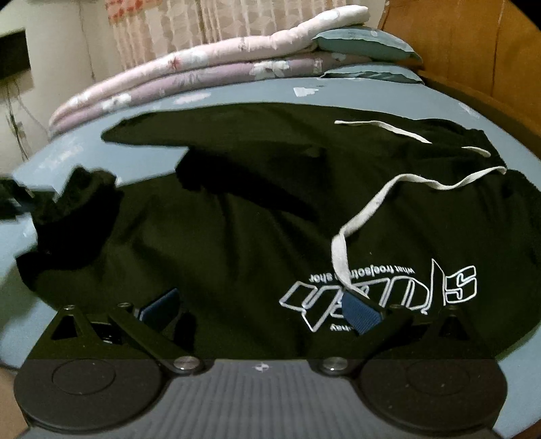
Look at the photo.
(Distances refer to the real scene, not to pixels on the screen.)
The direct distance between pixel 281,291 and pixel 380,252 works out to 8.0 cm.
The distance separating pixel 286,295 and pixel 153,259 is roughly 11.5 cm.
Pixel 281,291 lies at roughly 16.1 cm from the camera.
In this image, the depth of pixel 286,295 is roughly 15.8 cm.
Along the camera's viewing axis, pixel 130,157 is 40.7 cm out.
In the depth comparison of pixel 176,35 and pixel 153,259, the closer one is pixel 153,259.
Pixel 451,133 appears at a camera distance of 29.3 cm.
